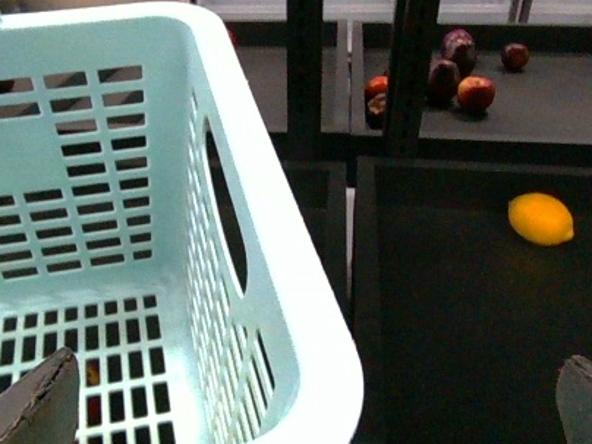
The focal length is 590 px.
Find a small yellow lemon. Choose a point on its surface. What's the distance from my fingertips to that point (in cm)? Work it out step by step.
Where the fingertips would meet: pixel (315, 374), depth ≈ 10.0 cm
Small yellow lemon: pixel (541, 219), depth ≈ 79.4 cm
Forward = object depth - fingertip depth = 79.4 - 10.0 = 69.4 cm
Right of the fingertips ≈ 36.3 cm
Down from the fingertips ≈ -5.5 cm
Straight-line distance = √(forward² + right² + down²) = √(69.4² + 36.3² + (-5.5)²) = 78.5 cm
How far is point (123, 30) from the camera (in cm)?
31.1
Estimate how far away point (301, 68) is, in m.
0.838
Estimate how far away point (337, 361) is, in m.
0.169
